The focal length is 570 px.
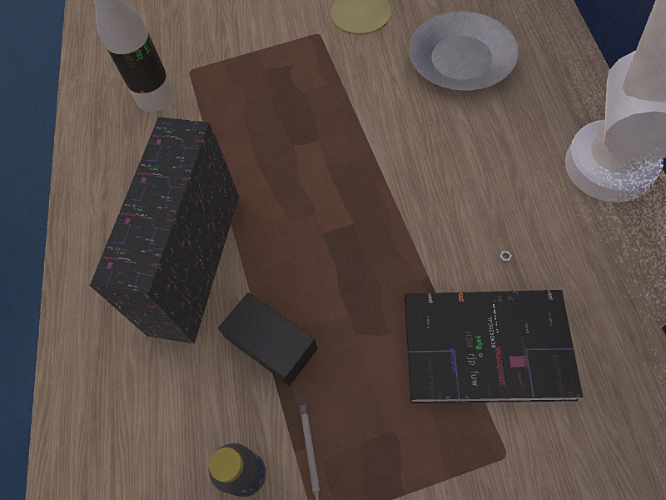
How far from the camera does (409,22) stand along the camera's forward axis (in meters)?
0.91

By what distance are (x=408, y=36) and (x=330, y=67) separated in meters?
0.14

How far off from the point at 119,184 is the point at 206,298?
23.2cm

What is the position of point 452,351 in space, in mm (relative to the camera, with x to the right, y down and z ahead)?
(135, 115, 641)

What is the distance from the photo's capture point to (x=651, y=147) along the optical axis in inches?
25.27

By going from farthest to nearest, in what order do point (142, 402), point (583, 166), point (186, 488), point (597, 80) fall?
point (597, 80), point (583, 166), point (142, 402), point (186, 488)

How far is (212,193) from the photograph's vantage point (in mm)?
677

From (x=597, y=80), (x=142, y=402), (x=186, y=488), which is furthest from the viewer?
(x=597, y=80)

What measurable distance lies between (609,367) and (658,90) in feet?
1.00

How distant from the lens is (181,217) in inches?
23.54

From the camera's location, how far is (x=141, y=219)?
0.58 meters

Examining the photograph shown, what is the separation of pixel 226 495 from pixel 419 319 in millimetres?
287

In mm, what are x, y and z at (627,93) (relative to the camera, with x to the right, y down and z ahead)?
(324, -172, 622)

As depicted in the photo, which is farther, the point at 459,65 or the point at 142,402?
the point at 459,65

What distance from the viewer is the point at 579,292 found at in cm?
68.3

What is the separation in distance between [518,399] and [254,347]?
0.30 metres

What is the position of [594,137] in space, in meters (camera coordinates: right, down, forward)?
(0.343, -0.148, 0.741)

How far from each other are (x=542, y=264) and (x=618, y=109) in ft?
0.65

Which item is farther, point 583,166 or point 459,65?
point 459,65

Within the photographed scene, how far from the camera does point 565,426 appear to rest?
61.5 cm

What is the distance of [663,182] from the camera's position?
0.74 meters

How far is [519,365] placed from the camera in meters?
0.63
